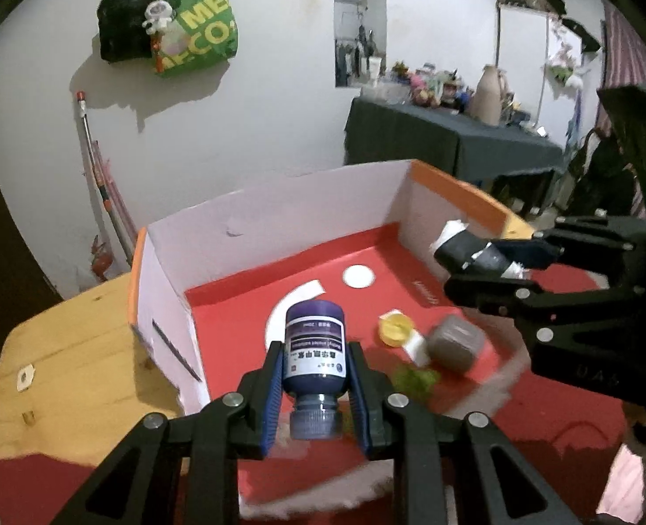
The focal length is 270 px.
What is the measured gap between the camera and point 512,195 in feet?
5.244

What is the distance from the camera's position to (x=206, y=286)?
0.265 metres

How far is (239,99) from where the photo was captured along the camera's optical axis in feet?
3.615

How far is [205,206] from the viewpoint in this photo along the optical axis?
0.225 metres

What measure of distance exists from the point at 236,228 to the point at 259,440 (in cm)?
21.8

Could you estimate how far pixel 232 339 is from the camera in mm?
244

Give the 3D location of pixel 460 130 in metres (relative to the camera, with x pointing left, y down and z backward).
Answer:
(-0.498, -0.486, -0.808)

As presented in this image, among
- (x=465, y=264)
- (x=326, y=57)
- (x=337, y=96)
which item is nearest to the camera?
(x=465, y=264)

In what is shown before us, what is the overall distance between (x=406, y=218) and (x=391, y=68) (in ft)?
4.617

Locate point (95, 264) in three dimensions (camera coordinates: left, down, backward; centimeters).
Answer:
(124.0, -1.8, -109.2)

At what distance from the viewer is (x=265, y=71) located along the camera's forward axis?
105.7 centimetres

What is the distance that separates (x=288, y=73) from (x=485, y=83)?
962 mm

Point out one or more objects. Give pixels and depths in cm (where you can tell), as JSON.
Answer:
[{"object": "cardboard box", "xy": [270, 213], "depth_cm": 26.0}, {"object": "yellow cap", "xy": [396, 328], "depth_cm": 23.8}, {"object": "grey case", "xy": [455, 348], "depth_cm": 20.2}, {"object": "red cloth", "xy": [556, 421]}, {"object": "wooden table", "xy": [72, 336]}, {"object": "dark blue bottle", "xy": [314, 350], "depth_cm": 10.1}]

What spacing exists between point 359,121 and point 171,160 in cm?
98.9

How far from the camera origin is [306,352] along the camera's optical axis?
0.331 feet

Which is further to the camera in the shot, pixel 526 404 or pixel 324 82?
pixel 324 82

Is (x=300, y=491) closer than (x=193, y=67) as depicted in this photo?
Yes

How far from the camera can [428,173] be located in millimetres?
266
